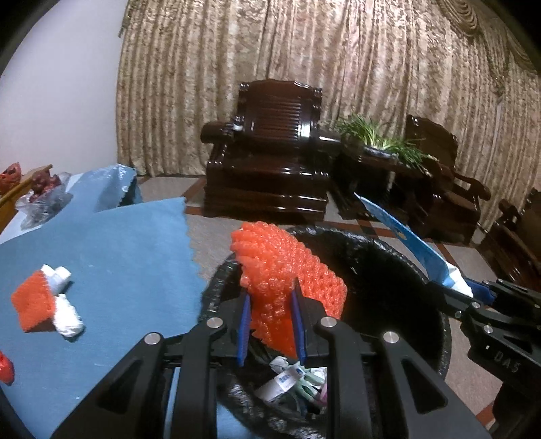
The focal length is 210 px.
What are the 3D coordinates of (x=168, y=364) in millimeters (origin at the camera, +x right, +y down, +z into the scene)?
(-39, 51, 60)

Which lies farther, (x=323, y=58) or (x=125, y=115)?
(x=125, y=115)

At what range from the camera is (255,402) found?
5.19 inches

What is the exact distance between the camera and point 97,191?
0.535 metres

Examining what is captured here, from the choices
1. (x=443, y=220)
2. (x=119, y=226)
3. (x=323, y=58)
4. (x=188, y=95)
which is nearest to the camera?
(x=119, y=226)

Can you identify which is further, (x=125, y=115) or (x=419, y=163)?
(x=125, y=115)

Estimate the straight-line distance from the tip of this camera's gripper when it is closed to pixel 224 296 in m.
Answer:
0.130

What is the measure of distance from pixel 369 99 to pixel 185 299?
205.0cm

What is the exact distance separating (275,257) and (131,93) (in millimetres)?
2610

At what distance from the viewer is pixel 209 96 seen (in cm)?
165.5

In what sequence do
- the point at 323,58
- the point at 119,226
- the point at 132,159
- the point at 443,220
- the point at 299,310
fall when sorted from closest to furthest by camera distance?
1. the point at 299,310
2. the point at 119,226
3. the point at 443,220
4. the point at 323,58
5. the point at 132,159

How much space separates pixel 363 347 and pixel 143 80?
101.77 inches

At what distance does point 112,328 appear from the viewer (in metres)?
0.189

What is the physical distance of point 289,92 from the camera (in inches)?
57.73

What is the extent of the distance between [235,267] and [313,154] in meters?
1.112

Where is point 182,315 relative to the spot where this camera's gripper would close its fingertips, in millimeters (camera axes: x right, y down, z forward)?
(-113, 76, 102)

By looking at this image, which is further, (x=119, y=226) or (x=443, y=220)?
(x=443, y=220)

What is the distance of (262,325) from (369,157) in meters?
1.474

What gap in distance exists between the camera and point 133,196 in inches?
34.32

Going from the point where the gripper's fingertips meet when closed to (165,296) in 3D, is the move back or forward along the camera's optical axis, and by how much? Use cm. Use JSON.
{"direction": "forward", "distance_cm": 12.3}

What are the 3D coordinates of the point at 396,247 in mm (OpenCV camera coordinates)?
(867, 120, 1229)

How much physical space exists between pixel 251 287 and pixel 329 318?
44mm

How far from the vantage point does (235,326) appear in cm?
7.9

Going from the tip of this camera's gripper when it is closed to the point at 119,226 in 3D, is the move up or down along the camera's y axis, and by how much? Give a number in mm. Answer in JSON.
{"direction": "up", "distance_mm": 43}

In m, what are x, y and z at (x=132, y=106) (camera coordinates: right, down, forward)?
(-1.550, -1.380, 1.627)

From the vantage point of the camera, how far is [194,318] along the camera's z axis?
0.233 metres

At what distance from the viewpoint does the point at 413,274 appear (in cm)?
28.1
